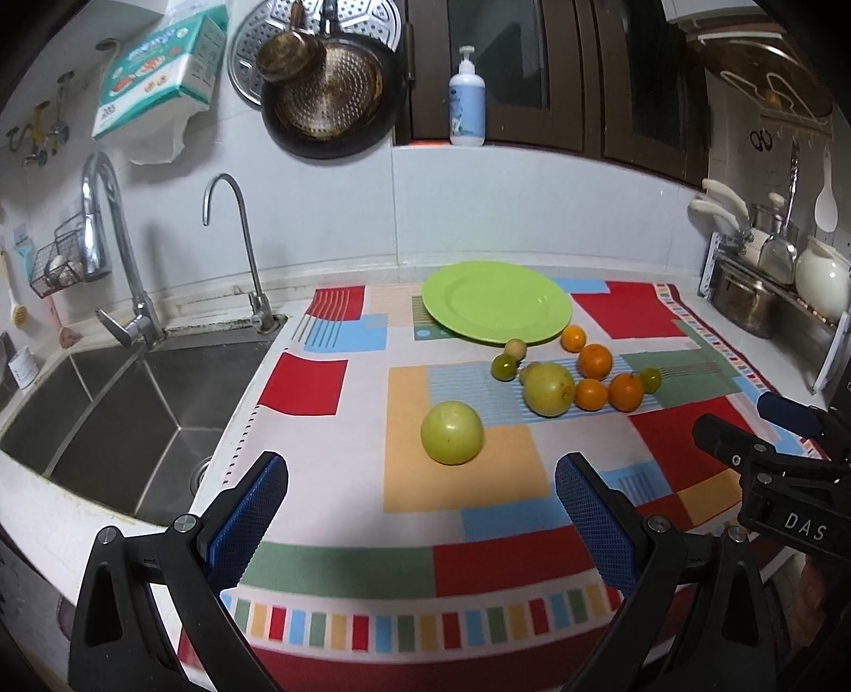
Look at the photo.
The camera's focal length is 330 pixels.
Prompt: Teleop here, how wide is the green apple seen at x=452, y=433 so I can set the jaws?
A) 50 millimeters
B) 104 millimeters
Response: A

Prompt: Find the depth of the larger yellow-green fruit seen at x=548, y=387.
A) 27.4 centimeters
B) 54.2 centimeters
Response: A

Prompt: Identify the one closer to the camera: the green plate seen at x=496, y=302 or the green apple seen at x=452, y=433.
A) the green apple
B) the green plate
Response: A

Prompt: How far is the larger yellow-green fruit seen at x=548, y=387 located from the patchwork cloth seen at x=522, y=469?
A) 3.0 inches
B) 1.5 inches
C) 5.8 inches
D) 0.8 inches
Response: A

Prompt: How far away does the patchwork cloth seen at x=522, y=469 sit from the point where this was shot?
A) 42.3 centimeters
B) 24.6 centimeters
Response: B

